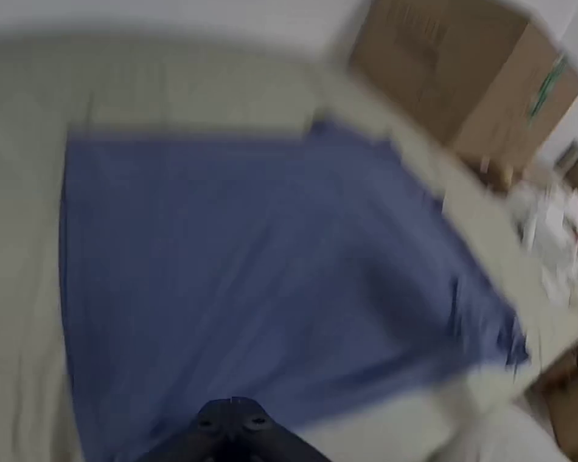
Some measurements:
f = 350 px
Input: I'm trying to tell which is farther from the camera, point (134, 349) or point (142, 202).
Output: point (142, 202)
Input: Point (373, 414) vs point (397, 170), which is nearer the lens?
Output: point (373, 414)
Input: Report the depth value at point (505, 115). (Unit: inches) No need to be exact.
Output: 35 inches
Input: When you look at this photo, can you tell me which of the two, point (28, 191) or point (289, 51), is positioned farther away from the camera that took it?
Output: point (289, 51)
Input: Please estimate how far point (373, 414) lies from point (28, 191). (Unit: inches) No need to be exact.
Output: 17 inches
